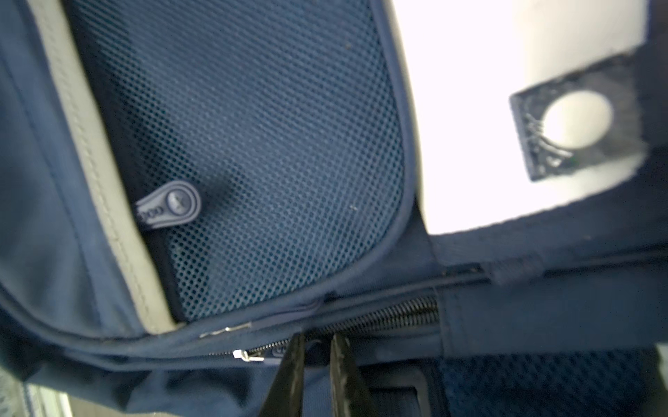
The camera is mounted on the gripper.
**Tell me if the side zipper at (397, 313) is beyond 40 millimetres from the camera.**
yes

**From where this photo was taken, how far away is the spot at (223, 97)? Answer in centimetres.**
The range from the camera to the spot at (223, 97) is 7.4 centimetres.

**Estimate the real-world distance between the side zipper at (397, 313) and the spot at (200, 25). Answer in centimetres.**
The real-world distance between the side zipper at (397, 313) and the spot at (200, 25) is approximately 11.5 centimetres.

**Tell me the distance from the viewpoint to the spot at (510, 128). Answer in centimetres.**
Seen from the camera, the spot at (510, 128) lies at a depth of 6.0 centimetres.

